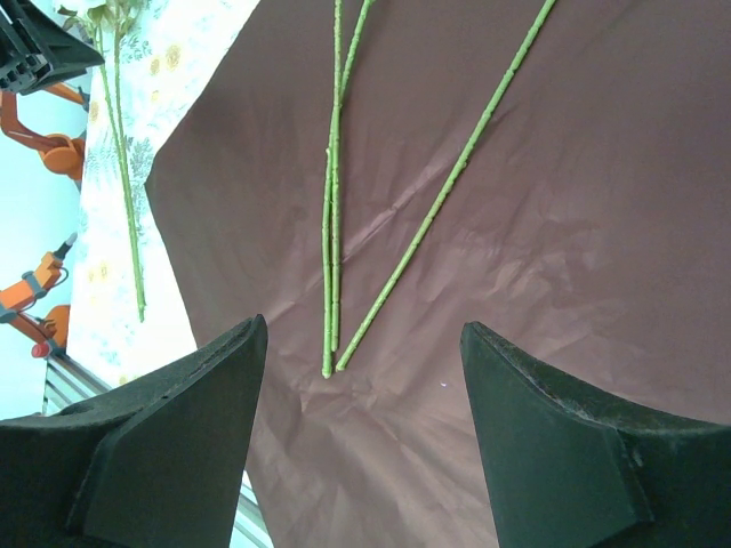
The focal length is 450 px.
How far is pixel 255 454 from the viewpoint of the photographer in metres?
0.424

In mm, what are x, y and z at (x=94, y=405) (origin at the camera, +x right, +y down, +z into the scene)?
(-47, 23, 77)

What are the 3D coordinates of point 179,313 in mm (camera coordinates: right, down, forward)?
(-213, 47, 506)

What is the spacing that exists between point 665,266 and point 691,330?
34 mm

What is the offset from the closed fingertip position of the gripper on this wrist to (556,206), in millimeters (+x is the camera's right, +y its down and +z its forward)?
(114, -58, 117)

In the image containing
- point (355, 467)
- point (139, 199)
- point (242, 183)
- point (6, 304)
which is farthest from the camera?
point (6, 304)

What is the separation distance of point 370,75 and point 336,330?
203 mm

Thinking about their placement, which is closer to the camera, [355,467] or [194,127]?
[355,467]

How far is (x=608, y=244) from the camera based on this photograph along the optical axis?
0.249m

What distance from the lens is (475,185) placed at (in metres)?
0.297

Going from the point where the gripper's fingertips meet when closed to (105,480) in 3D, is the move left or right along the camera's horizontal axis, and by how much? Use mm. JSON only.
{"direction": "left", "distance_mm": 33}

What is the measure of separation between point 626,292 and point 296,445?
0.947 feet

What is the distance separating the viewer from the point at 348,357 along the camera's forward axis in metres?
0.357

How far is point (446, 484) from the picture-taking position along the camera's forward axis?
305mm

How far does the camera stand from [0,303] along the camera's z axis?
682 mm

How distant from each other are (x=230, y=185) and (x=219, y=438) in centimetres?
38.9

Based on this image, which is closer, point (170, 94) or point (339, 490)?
point (339, 490)

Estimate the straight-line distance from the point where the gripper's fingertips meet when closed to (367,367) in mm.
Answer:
205

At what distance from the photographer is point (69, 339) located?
696mm

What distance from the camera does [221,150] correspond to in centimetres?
46.7

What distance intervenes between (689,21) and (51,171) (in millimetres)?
817

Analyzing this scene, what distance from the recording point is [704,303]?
0.223 metres

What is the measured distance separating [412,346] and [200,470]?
241 millimetres

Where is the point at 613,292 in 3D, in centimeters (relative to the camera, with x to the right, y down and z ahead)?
(13.6, 1.1, 24.7)

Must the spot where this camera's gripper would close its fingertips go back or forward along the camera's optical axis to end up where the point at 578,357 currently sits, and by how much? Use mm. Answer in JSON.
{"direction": "forward", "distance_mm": 108}

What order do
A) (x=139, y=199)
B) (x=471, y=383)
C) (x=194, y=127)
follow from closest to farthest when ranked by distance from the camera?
(x=471, y=383) < (x=194, y=127) < (x=139, y=199)
